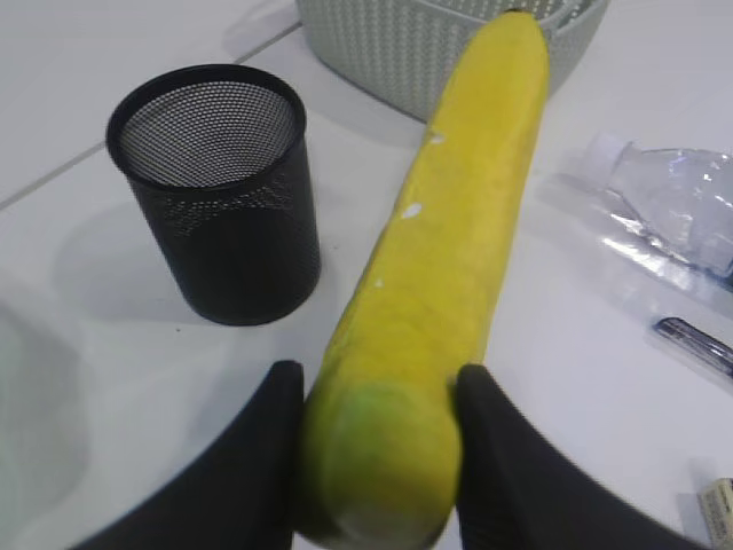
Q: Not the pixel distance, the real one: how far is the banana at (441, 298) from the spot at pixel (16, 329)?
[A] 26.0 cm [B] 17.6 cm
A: [A] 26.0 cm
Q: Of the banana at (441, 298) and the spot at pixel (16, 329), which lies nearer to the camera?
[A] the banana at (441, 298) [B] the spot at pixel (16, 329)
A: [A] the banana at (441, 298)
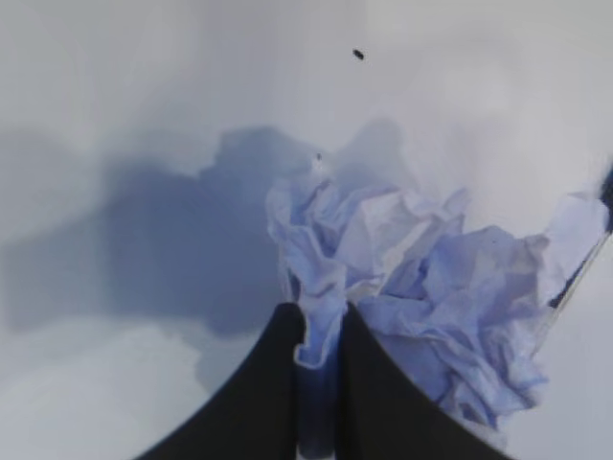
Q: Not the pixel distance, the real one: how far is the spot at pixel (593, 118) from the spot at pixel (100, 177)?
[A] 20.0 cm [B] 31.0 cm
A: [A] 20.0 cm
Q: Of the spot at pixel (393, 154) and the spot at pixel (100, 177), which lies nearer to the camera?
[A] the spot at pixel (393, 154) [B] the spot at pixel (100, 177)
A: [B] the spot at pixel (100, 177)
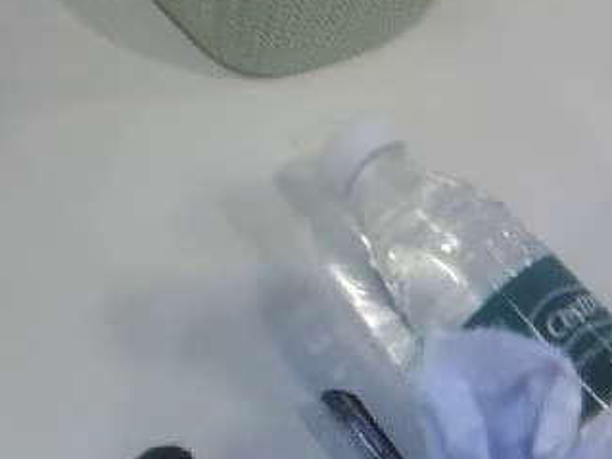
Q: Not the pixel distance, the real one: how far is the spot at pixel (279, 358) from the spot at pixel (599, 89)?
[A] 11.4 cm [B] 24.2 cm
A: [B] 24.2 cm
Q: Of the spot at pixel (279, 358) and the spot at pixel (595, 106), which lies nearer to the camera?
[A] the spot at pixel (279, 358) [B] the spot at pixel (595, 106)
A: [A] the spot at pixel (279, 358)
